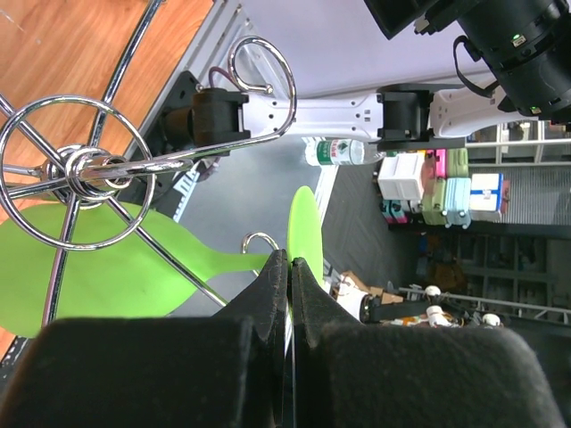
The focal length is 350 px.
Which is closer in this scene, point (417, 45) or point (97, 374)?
point (97, 374)

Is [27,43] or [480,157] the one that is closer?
[27,43]

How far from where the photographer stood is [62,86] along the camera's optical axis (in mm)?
409

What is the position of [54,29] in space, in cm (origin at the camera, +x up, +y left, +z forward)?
(21.8, 27.4, 40.0)

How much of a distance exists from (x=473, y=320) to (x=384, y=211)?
3.13 meters

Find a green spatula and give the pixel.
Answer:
(89, 285)

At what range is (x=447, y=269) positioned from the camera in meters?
5.03

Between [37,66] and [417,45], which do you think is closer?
[37,66]

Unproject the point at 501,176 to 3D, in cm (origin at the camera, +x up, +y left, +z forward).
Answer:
(43.3, -222.3, 364.3)

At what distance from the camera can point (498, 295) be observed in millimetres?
4381

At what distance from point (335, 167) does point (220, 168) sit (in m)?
0.50

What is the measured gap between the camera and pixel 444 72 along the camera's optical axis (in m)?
0.67

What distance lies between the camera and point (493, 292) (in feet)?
14.55

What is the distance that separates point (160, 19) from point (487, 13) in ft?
1.53

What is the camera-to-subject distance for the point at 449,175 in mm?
3783

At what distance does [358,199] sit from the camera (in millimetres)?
3390

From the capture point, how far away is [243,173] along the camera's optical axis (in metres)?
0.71

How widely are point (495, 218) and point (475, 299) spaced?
3.634 feet
